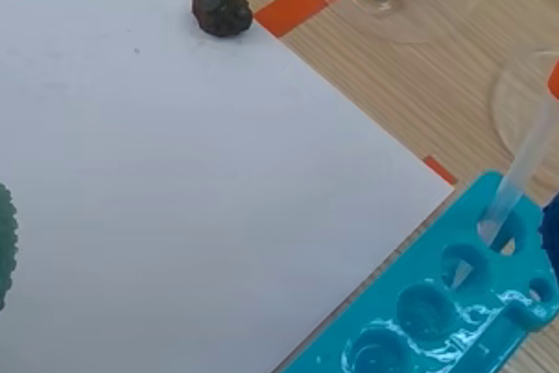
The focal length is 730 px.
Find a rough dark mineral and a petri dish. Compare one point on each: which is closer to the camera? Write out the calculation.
Rough dark mineral: pixel (220, 6), depth ~ 34.6 cm
Petri dish: pixel (425, 13), depth ~ 39.9 cm
Compare the depths: 34.6 < 39.9
Closer: rough dark mineral
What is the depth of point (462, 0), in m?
0.411
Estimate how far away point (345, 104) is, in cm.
35.6
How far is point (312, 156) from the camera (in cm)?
33.6
